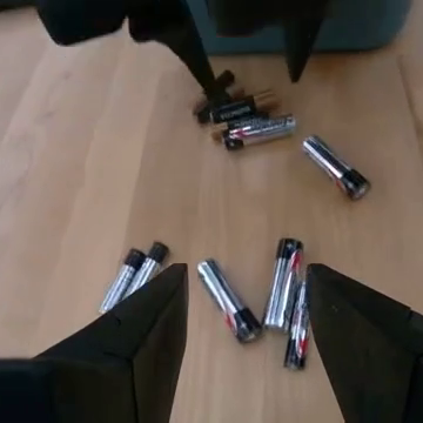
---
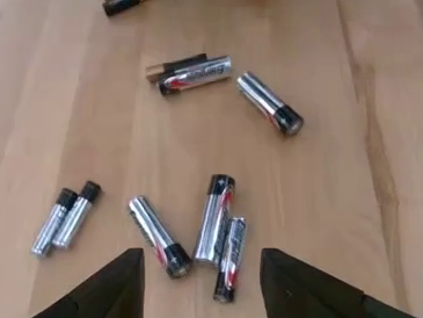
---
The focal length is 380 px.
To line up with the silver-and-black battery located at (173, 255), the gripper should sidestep left.
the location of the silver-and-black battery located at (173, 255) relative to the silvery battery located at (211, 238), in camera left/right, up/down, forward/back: 1.9 cm to the left, 0.9 cm down and 0.1 cm back
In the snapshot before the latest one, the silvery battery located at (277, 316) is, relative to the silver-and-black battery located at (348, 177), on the left.
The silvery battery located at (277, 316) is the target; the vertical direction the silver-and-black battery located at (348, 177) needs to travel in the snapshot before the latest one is down.
